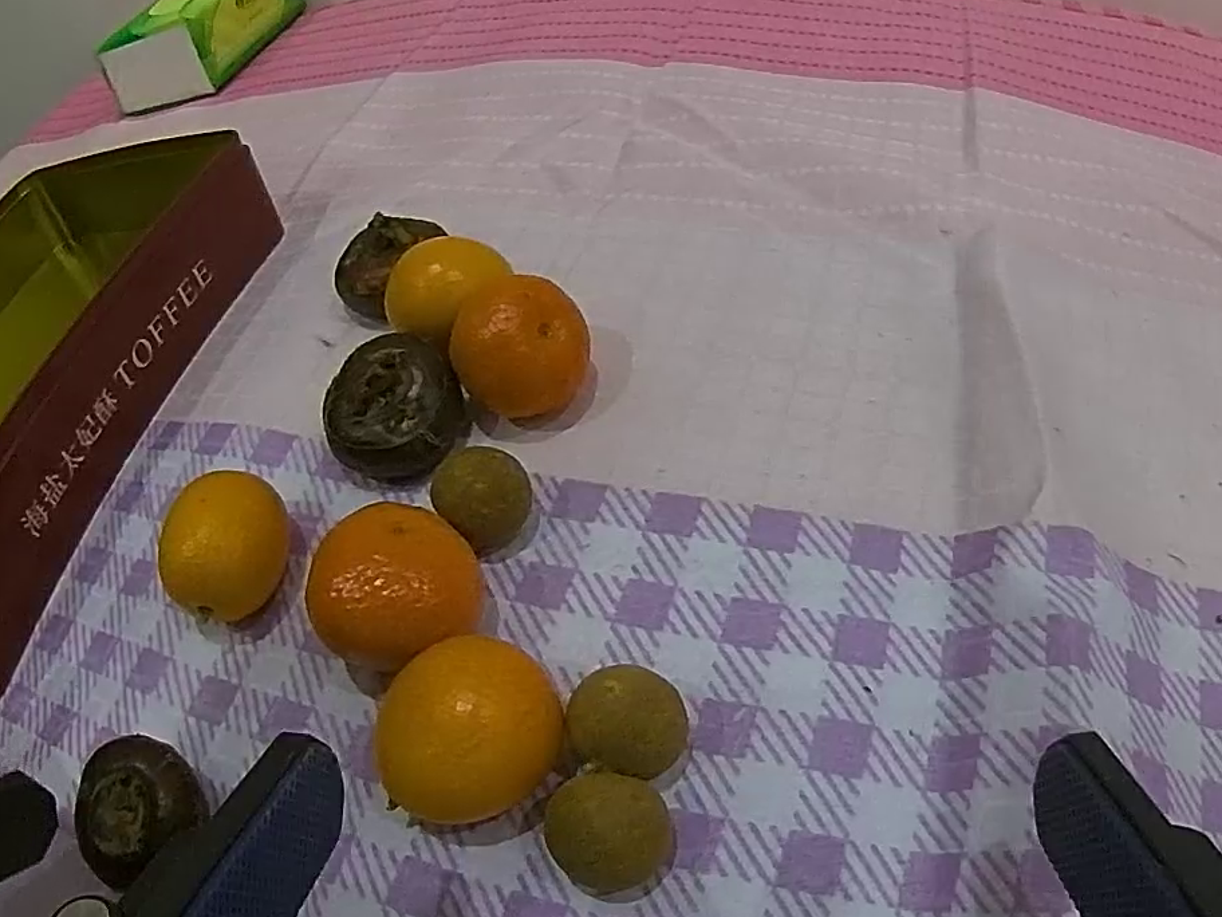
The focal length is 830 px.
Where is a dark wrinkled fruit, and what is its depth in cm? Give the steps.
Pixel: (393, 410)
Endpoints: (347, 466), (440, 354)
Apparent size = √((440 - 347)² + (466 - 354)²) = 146 px
Physical size ≈ 3.9 cm
Distance from the camera = focal length × physical size / apparent size = 830 × 3.9 / 146 = 22.2 cm
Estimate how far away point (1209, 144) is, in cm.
29.9
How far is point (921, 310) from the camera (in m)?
0.239
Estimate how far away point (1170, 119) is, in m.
0.310
